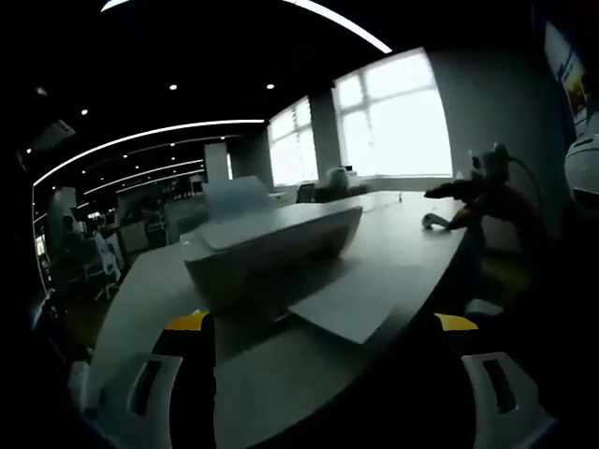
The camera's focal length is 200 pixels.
Question: Taking the spot at (295, 136) as the closer one, how much farther is the spot at (180, 161)? Use centimetres.
Answer: 62 cm

Question: What depth would a depth sensor at the camera report for the spot at (150, 245)? Use centimetres.
Answer: 354 cm

Question: Which object has the greater depth, the spot at (343, 115) or the spot at (425, 172)?
Answer: the spot at (343, 115)

Question: Estimate the depth separation of the spot at (301, 146) relative to the spot at (276, 377). Use centimetres.
Answer: 292 cm

Question: how far away is the spot at (301, 146) from the spot at (343, 115)
Use centimetres.
Answer: 97 cm

